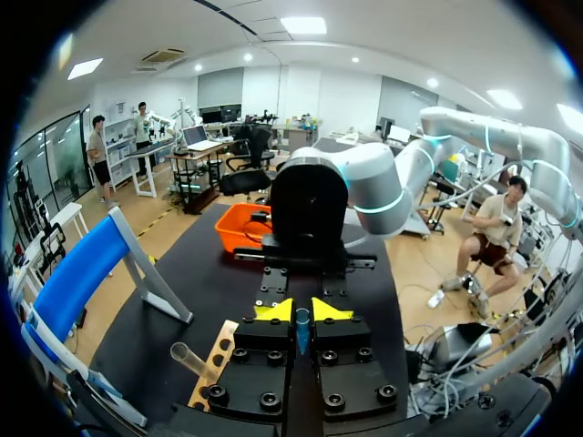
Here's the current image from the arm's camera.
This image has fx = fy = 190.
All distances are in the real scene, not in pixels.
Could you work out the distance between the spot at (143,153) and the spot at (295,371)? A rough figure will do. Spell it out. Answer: Three hundred eight centimetres
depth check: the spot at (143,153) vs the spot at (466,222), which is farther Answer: The spot at (466,222)
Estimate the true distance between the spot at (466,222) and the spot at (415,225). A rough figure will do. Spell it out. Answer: One hundred seventy-eight centimetres
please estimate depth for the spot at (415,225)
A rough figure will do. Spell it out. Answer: Two hundred ten centimetres
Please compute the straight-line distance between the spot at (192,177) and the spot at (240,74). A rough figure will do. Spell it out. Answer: Four hundred one centimetres
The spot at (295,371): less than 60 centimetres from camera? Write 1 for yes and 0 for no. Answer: 1
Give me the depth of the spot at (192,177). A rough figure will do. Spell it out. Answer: Two hundred twenty-five centimetres
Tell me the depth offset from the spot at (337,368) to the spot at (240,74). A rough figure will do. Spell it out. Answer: Three hundred eighty-six centimetres
